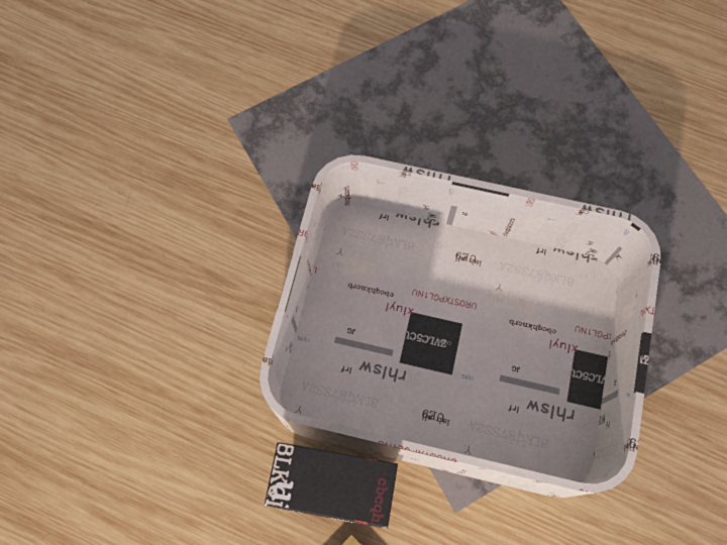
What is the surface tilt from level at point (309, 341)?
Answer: 0 degrees
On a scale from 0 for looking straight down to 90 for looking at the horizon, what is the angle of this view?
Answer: 18 degrees
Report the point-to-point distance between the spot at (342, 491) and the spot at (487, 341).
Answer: 7.0 in
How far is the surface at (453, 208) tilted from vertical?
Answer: 0 degrees
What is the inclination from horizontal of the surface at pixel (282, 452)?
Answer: 1 degree
